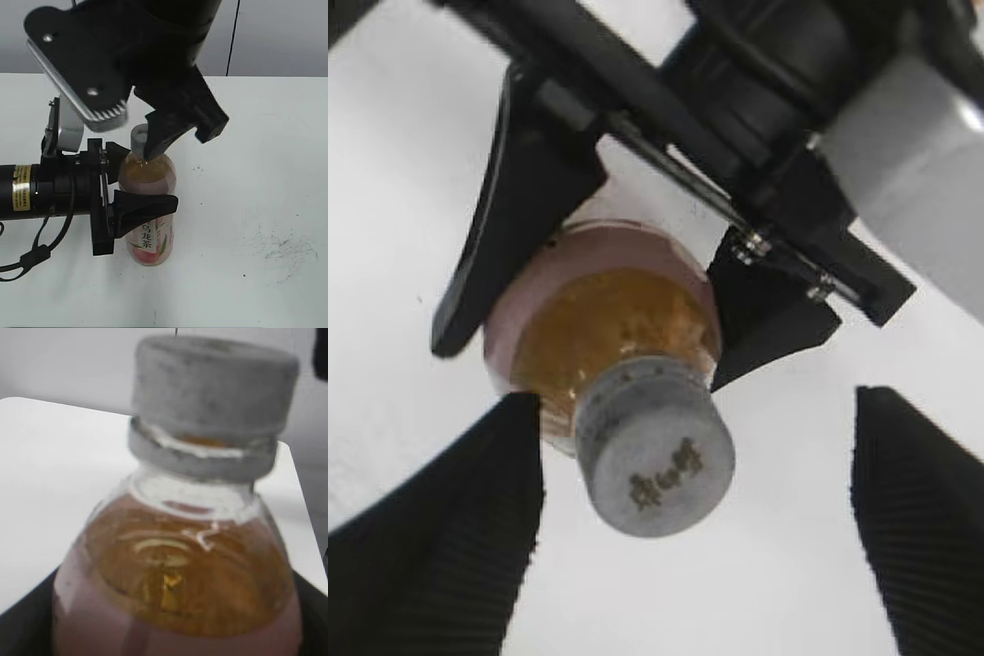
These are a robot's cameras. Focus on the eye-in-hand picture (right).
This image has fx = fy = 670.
Straight-line distance, gripper fingertips to the bottle located at (611,322), in mm? 48
Straight-line distance, gripper fingertips to the cap located at (655,444), in mm? 13
